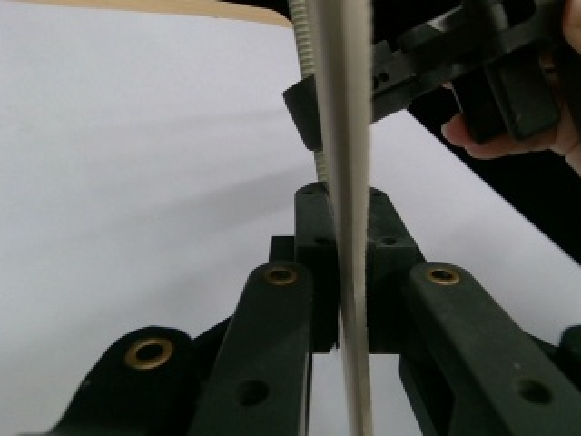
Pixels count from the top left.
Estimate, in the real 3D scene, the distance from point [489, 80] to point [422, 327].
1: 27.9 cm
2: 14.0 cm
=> 2
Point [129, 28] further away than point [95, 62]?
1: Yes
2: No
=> 1
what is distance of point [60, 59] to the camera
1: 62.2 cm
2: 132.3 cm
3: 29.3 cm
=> 3
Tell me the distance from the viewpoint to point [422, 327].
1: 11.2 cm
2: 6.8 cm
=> 2
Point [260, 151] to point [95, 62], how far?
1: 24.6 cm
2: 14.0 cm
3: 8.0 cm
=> 2
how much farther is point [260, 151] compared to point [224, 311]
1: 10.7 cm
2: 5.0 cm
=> 1
